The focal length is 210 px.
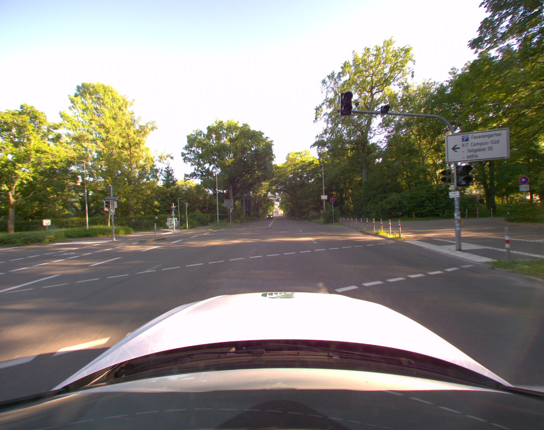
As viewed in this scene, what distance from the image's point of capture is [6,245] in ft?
50.2

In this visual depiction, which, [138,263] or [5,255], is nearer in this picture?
[138,263]

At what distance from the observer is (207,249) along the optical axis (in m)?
10.4

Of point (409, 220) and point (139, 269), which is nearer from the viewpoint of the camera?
point (139, 269)

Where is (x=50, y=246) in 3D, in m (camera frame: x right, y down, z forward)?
(-15.60, 2.20, 14.71)

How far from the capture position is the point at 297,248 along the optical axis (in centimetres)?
914

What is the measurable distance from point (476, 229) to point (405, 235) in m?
4.91

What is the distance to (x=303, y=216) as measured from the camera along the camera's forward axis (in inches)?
1789

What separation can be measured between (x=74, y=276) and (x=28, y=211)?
38.9 meters

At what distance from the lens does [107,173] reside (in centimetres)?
2340

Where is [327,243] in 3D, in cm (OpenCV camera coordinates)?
(285, 142, 1043)

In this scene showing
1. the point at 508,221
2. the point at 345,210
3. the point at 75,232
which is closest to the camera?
the point at 508,221

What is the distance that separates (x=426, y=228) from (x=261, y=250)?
1258 cm

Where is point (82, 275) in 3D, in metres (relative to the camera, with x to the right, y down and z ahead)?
(-6.08, 1.92, 6.70)

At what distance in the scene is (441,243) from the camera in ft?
28.7

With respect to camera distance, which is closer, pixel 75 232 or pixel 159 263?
pixel 159 263

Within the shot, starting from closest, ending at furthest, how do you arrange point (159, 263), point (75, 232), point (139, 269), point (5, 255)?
point (139, 269)
point (159, 263)
point (5, 255)
point (75, 232)

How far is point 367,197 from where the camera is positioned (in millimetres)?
30505

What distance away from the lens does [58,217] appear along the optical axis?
99.8 ft

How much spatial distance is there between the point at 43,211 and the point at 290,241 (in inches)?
1634

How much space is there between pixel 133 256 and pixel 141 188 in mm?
26765

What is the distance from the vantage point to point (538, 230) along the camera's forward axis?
1048 centimetres

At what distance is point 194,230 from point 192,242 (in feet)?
46.5
